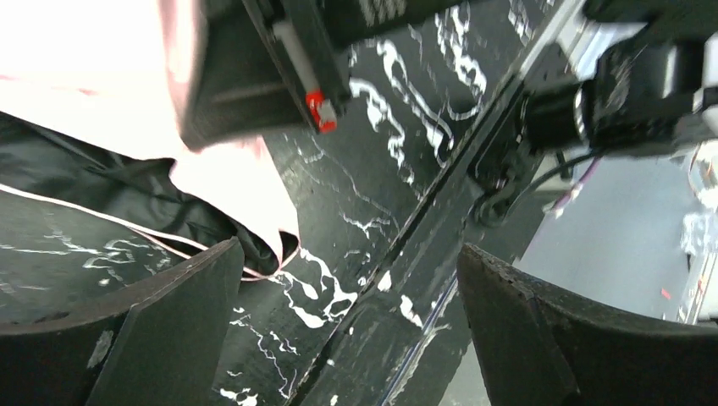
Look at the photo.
To be in the horizontal centre of the wrist-camera image, the black fabric at (x=58, y=168) would need to be nudged to the right.
On the horizontal axis of the image, the gripper is positioned relative to the pink fabric at (x=98, y=57) on the right.
The pink fabric at (x=98, y=57) is the target; the vertical direction the black fabric at (x=58, y=168) needs to travel in the image is up.
